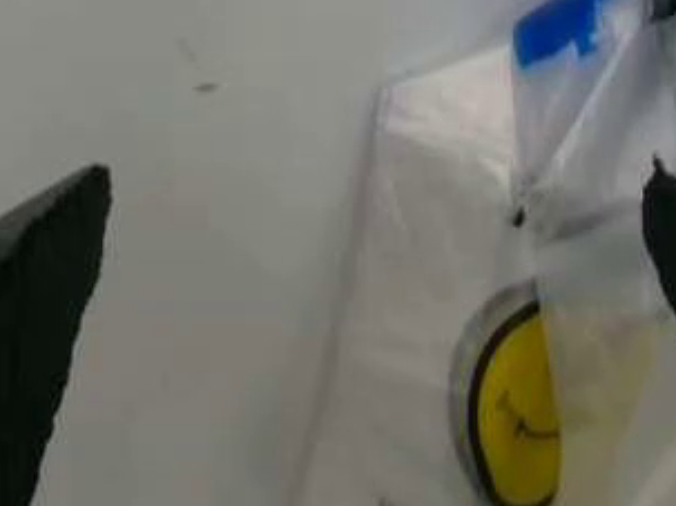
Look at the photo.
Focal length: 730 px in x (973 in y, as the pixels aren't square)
Between the surface at column 72, row 67 and the surface at column 527, row 319, how far is it? (in m) ~0.279 m
Please report the distance between the lens and the surface at column 527, row 319. (in m) I'd estimate 0.420 m.
If you stretched a string from the surface at column 110, row 310 straight to the surface at column 184, row 161, how long would it be? (in m) I'd say 0.083 m.
I want to know how far the surface at column 126, row 79 is from the camera. (in m) 0.403 m from the camera.
How much distance separates the camera from the surface at column 184, row 161? (in m) The surface at column 184, row 161 sits about 0.422 m away.
What's the distance to the surface at column 72, row 67 from the camera position? (in m) Approximately 0.395 m.
what is distance of the surface at column 110, row 310 to the camera
(in m) It's about 0.436 m away.
